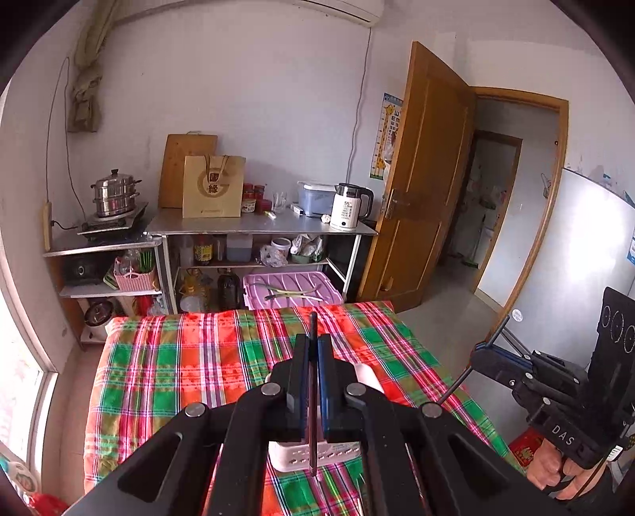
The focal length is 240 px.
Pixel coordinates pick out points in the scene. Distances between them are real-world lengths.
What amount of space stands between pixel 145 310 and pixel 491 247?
11.007 ft

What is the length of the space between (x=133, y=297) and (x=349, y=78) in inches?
77.31

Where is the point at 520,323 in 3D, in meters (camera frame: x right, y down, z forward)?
(0.895, 0.199, 0.763)

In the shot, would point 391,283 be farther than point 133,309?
Yes

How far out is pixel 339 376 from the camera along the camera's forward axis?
87 millimetres

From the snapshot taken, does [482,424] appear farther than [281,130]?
No

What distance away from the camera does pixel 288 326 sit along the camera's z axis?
1.890 ft

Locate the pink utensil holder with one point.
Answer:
[318,457]

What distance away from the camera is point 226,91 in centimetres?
103.1

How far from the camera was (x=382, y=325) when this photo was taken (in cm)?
64.0

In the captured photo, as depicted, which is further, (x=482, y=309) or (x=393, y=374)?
(x=482, y=309)

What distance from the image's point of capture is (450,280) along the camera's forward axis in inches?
109.51

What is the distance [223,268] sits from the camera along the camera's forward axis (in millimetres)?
1497

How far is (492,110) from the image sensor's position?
5.990ft

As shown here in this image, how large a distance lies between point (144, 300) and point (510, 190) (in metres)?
3.49

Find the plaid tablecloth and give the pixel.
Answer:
[179,365]

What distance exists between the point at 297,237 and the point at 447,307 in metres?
1.69

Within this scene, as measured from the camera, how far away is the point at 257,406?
0.227ft

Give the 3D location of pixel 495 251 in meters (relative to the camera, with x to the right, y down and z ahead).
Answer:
(2.110, -0.308, 2.259)
